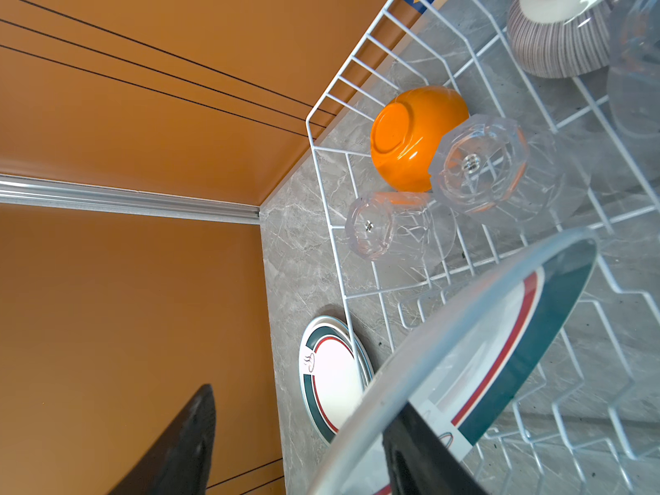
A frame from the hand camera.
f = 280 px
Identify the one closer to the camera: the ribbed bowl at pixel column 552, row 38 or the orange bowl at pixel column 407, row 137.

The ribbed bowl is in front.

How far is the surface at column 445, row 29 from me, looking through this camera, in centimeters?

Somewhere near 36.1 centimeters.

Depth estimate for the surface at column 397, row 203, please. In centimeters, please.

I'd say 28.3 centimeters.

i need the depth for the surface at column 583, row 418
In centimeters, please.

Close to 25.7 centimeters.

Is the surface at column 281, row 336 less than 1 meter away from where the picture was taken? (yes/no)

yes

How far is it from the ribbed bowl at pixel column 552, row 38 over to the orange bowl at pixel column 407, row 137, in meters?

They're about 0.122 meters apart.

